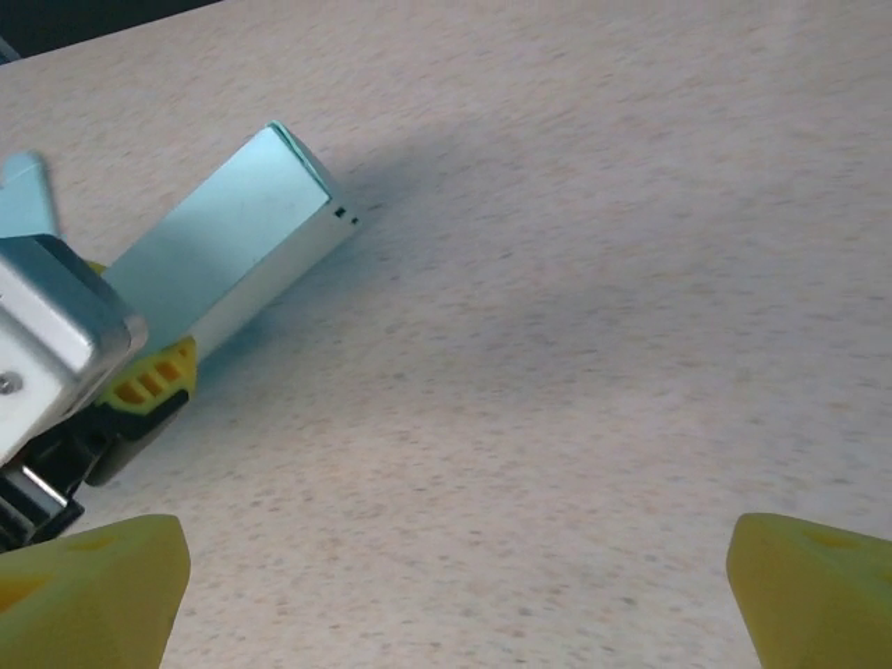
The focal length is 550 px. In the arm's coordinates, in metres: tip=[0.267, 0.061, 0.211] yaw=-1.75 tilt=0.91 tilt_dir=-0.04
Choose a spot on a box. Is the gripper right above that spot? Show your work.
Box: at (230, 251)
Spot straight below the gripper: (527, 577)
Offset right in the image ≈ -0.110 m
Offset up in the image ≈ 0.124 m
Image right, in the arm's axes = (cos(yaw), sin(yaw)) = (cos(-1.75), sin(-1.75)) = (-0.178, -0.984)
Image up, in the arm's axes = (-sin(yaw), cos(yaw)) = (0.984, -0.178)
Move = offset right × image right + offset up × image up = -0.110 × (-0.178, -0.984) + 0.124 × (0.984, -0.178) = (0.142, 0.086) m
Target = tip + move = (0.267, 0.061) + (0.142, 0.086) = (0.409, 0.147) m
Distance to move = √(0.142² + 0.086²) = 0.166 m
Lined up (within 0.02 m)? 0.166 ≥ 0.02, so no
